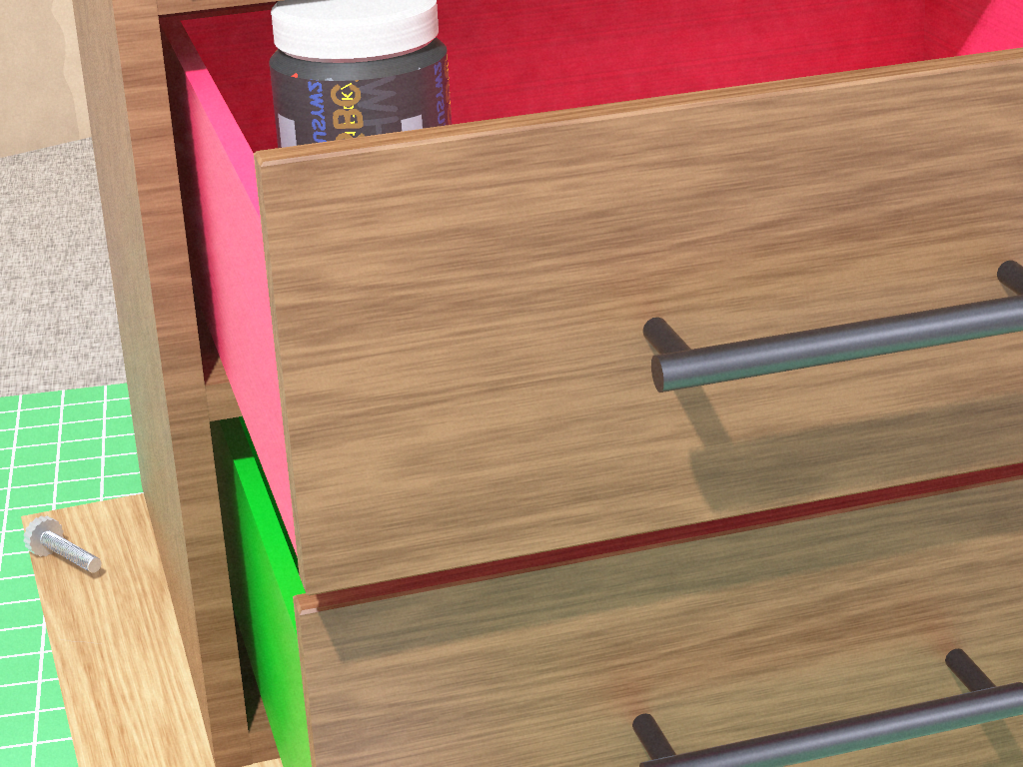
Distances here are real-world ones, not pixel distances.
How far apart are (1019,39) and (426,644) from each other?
35.4 cm

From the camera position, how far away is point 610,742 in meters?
0.693

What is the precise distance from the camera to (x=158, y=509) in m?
0.933

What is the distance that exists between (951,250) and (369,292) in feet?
0.598

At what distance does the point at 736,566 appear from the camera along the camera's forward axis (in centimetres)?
67.8

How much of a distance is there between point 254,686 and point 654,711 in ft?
0.736

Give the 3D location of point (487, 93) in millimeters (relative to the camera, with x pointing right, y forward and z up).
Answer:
(-10, 847, 120)

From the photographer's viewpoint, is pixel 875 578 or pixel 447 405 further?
pixel 875 578

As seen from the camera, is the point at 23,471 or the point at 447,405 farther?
the point at 23,471

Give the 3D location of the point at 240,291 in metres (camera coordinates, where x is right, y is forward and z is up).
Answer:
(-0.089, 0.673, 0.030)

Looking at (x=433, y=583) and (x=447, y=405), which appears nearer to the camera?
(x=447, y=405)

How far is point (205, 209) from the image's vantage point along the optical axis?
2.436 feet

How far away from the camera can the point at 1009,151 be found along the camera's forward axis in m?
0.618

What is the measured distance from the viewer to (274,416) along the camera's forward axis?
637 millimetres

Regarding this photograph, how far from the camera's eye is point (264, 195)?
1.832ft

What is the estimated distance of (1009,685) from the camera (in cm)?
69.3

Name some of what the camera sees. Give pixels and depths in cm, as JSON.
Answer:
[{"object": "bolt", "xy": [52, 539], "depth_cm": 98.2}]

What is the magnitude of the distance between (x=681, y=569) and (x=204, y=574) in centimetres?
20.9
